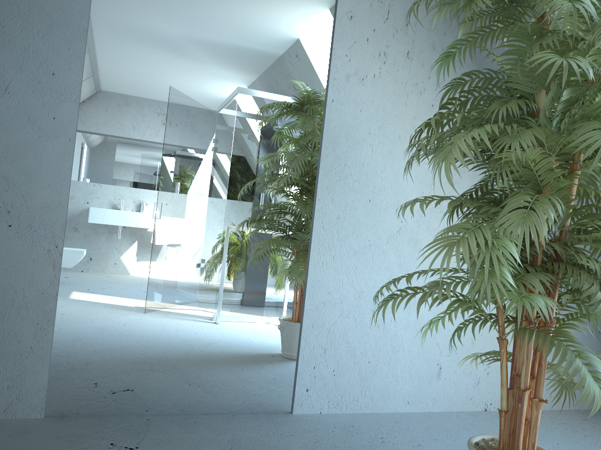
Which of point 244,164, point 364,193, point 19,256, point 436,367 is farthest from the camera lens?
point 436,367

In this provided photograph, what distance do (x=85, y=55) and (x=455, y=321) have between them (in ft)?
7.30

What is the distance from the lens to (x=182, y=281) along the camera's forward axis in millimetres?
2349

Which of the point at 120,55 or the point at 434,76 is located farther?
the point at 434,76

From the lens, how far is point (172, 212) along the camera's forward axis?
7.63ft

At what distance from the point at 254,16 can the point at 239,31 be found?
0.11 meters

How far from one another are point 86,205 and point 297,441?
1344mm

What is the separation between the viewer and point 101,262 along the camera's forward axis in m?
2.23

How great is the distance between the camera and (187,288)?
2.36 meters

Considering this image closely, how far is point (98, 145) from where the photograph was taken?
2215 mm

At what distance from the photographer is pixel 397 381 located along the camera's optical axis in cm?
271

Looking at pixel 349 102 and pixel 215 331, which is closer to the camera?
pixel 215 331

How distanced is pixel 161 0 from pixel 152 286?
1258mm

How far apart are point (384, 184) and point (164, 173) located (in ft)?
3.57

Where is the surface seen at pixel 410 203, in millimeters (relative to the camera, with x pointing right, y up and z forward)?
(340, 66, 1609)

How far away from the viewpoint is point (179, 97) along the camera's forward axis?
2322mm

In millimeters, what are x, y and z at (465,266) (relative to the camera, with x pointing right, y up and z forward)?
(899, -228, 2831)

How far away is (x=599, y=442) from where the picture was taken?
259 cm

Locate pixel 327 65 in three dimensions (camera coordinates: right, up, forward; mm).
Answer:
(134, 781, 2552)

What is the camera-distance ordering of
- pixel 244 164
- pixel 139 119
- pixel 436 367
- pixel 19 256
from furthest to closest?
pixel 436 367 > pixel 244 164 > pixel 139 119 > pixel 19 256

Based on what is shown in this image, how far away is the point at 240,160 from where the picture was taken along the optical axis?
2421 millimetres

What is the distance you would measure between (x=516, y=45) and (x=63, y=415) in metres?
2.23
